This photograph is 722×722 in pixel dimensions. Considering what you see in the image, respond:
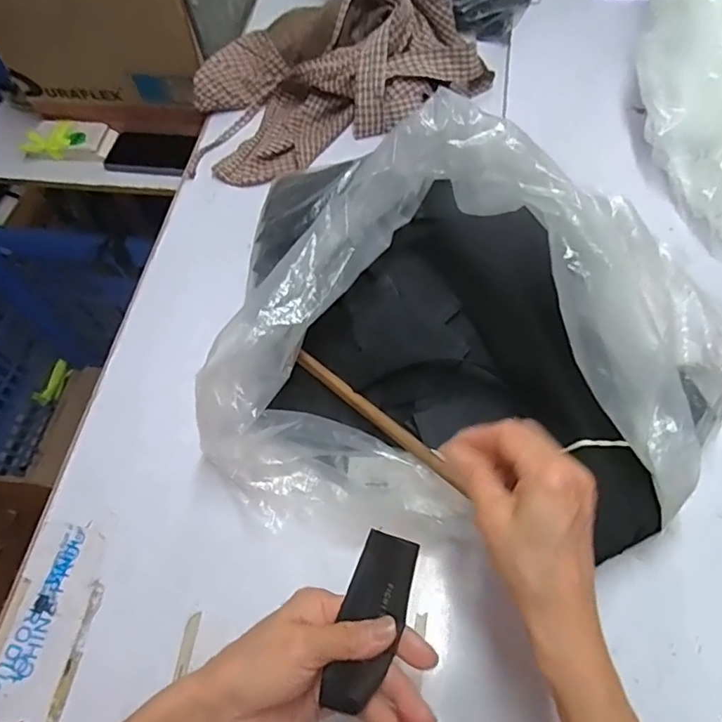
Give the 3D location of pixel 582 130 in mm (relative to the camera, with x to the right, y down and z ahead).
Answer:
(263, -273, 653)

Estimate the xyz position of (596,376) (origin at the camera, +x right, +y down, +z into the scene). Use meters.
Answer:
(0.181, 0.012, 0.423)

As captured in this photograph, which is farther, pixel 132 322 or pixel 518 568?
pixel 132 322

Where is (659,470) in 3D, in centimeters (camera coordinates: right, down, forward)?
(22.3, 8.1, 41.0)

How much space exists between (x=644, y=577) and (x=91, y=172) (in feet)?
2.80

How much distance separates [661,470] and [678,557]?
0.08 metres

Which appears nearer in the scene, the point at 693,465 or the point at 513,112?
the point at 693,465

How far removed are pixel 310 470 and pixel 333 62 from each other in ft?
1.64

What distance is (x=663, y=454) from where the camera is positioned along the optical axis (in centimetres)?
40.9

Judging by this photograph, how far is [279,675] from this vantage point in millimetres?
299

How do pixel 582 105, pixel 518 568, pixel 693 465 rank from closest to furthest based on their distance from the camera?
pixel 518 568 → pixel 693 465 → pixel 582 105

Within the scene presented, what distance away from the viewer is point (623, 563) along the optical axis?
438mm

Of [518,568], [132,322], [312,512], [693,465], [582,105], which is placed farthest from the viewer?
[582,105]

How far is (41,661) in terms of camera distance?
0.44 metres

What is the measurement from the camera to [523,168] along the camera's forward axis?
16.85 inches

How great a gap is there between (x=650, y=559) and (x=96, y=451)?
48.5 cm

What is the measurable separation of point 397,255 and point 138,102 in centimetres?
53.8

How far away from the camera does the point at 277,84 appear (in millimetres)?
726

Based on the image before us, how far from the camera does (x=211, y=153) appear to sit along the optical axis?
0.70 m

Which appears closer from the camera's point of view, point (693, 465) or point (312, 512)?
point (693, 465)

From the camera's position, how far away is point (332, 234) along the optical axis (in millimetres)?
437

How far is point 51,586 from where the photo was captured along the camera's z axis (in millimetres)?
462

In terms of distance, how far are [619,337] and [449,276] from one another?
0.547ft
